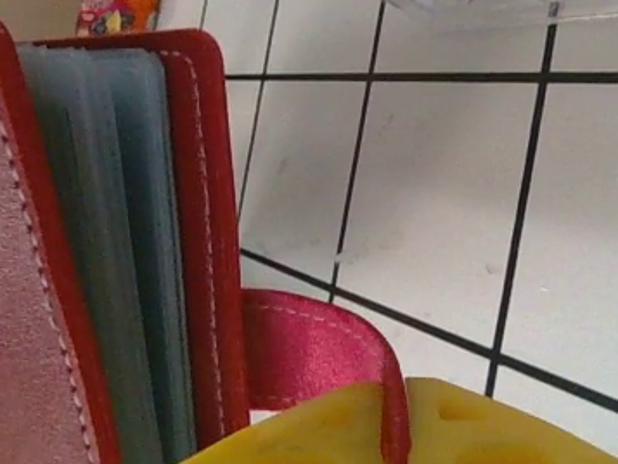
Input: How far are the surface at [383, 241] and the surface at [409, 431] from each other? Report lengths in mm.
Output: 220mm.
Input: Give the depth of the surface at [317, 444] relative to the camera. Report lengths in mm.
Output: 76mm.
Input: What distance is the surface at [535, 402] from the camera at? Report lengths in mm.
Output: 225mm.
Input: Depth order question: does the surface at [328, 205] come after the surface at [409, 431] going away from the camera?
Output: Yes.
